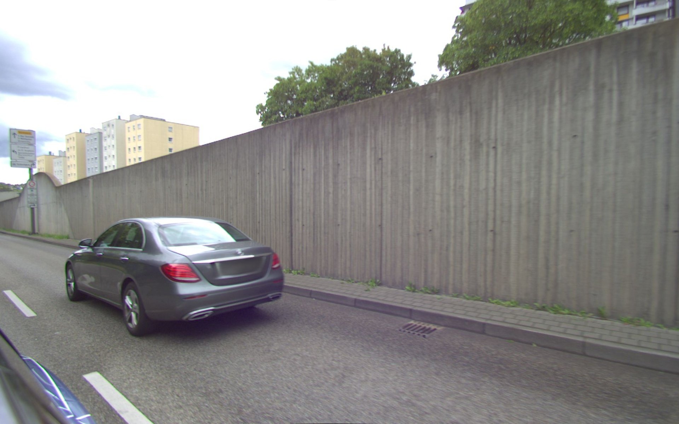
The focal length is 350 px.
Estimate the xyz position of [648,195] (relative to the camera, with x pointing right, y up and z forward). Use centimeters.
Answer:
(346, 16, 389)

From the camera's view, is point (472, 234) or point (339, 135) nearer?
point (472, 234)

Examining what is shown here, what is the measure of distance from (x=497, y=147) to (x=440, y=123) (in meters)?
0.96

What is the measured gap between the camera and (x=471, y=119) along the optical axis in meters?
5.14

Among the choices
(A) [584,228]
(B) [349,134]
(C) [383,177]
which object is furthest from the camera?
(B) [349,134]

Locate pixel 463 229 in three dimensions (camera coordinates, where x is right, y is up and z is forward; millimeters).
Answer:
(1935, -264, 5271)

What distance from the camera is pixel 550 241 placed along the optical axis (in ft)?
14.9

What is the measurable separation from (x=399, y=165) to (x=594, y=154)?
262cm

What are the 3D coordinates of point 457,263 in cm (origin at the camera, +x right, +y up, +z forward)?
(185, -77, 532)

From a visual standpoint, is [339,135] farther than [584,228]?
Yes

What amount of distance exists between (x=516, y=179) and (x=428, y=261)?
5.73 ft

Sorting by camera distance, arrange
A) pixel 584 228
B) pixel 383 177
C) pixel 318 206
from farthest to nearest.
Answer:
pixel 318 206
pixel 383 177
pixel 584 228

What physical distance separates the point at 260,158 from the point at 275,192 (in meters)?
0.95

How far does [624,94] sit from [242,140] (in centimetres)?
736

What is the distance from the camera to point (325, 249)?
6.81m

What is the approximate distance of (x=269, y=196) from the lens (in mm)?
8163

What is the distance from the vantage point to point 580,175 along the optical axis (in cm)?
432

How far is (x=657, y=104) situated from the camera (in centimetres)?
385

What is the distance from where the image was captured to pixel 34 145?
2733cm

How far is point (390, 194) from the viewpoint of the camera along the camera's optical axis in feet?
19.8

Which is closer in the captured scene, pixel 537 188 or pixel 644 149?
pixel 644 149

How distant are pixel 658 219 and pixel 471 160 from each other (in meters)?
2.16

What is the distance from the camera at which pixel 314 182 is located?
23.5 feet
